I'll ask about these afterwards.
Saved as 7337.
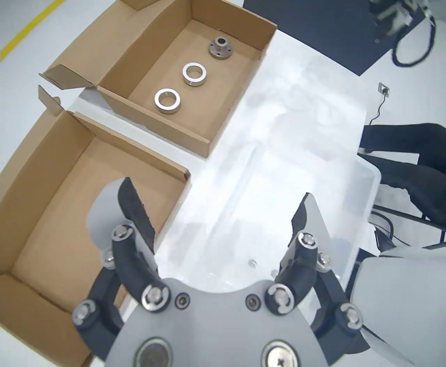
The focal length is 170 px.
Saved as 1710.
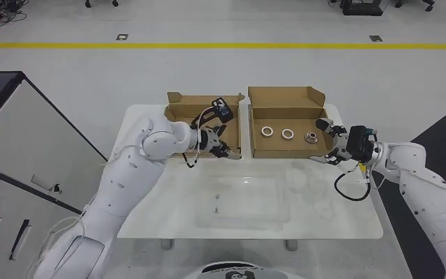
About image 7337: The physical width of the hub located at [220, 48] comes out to 5 cm.
